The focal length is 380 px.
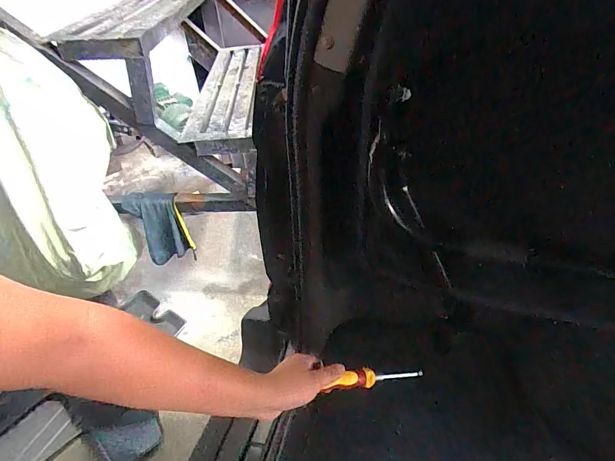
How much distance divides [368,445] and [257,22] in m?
1.815

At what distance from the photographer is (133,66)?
984mm

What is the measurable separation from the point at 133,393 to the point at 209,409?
96 mm

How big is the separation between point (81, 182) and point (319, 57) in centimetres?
92.3

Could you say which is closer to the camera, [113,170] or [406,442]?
[406,442]

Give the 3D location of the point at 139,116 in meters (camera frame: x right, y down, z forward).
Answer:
(-0.475, -0.324, 1.076)

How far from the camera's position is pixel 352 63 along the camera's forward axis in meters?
0.364

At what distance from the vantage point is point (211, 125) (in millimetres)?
1189

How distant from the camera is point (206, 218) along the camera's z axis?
2.034 metres

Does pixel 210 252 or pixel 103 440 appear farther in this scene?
pixel 210 252

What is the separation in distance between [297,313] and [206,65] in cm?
167.9

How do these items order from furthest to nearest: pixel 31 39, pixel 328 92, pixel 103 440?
pixel 103 440, pixel 31 39, pixel 328 92

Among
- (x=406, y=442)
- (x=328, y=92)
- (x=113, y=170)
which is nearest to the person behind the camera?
(x=328, y=92)

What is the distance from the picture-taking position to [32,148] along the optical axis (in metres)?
0.981

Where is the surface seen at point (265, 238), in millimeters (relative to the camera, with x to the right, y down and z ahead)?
(-74, 14, 662)

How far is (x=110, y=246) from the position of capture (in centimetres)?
115.3

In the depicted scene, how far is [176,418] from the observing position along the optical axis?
1.225 m

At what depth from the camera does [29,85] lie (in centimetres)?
94.3

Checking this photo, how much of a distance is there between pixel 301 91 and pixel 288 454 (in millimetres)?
519

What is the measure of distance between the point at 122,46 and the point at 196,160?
35.1 cm

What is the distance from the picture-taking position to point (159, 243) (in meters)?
1.361

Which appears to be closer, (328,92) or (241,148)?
(328,92)

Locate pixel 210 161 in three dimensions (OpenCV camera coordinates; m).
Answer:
(-0.298, -0.211, 1.166)
